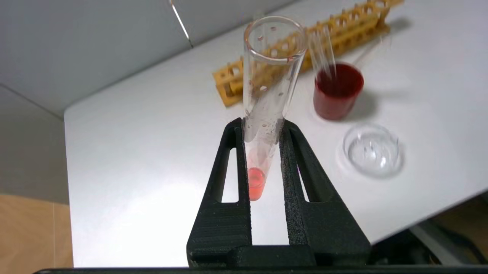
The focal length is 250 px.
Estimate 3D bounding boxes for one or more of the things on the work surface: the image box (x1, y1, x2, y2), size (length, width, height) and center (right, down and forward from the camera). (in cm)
- red plastic cup: [313, 63, 364, 120], [8.9, 7.6, 9.2], [17.4, -7.9, 47.1] cm

